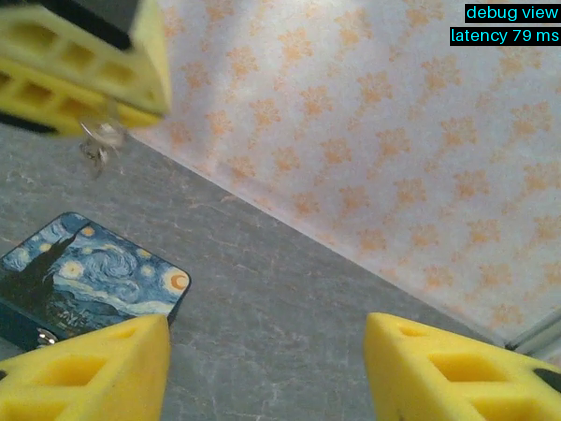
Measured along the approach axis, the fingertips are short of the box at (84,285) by 22.4cm.
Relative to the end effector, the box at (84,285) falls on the left.
